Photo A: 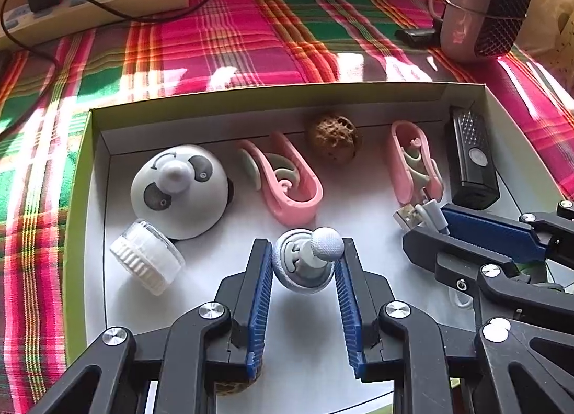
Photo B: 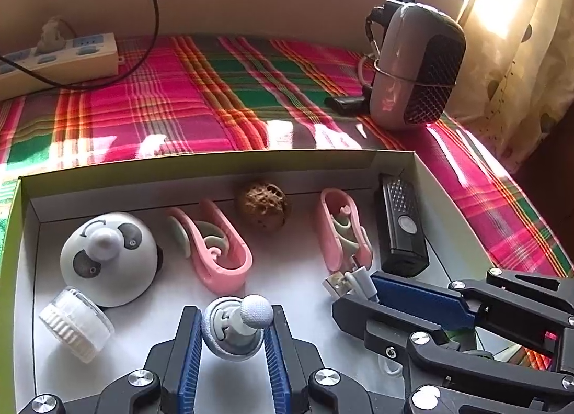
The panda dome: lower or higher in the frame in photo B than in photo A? lower
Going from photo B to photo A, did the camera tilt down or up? down
